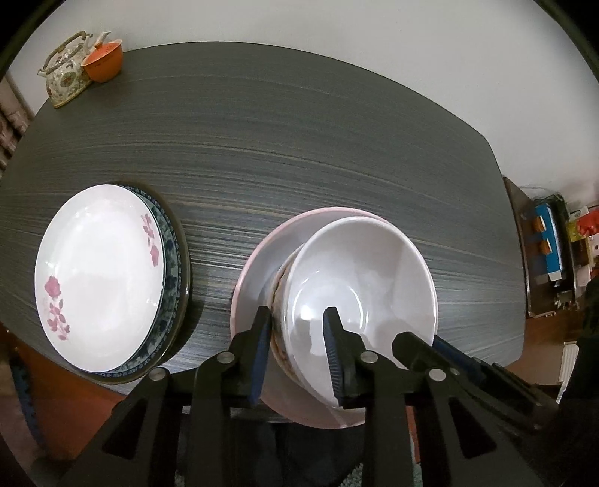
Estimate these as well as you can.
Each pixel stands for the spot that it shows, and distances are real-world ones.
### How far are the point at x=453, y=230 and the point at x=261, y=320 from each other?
31.2 cm

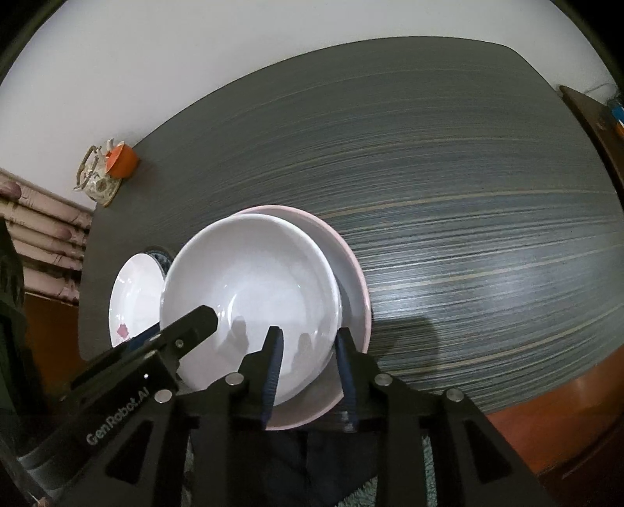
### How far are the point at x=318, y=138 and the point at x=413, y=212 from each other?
14.0 cm

